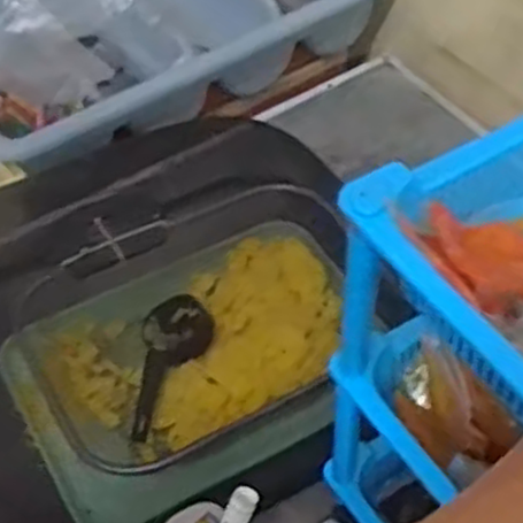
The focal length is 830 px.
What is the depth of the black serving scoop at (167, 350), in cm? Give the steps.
Opposite edges: (211, 315), (129, 437)
True size ≈ 12.0 cm
Size in the image = √((211 - 129)² + (437 - 315)²) = 147 px
Depth = focal length · true size / size in the image = 830 · 12.0 / 147 = 67.8 cm
